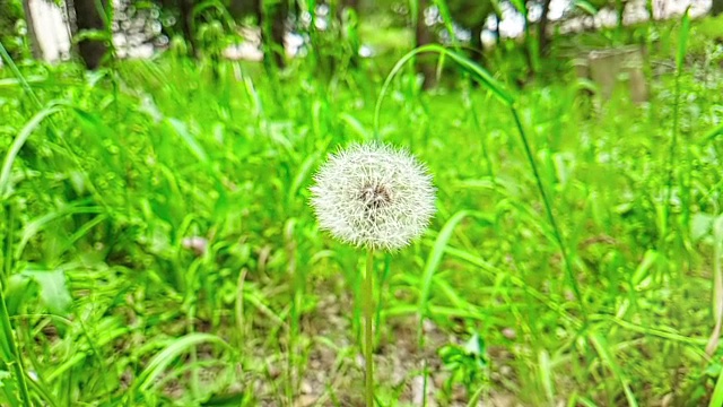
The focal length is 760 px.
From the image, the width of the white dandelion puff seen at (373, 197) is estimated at four centimetres.
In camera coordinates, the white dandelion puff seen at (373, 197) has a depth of thirty centimetres.
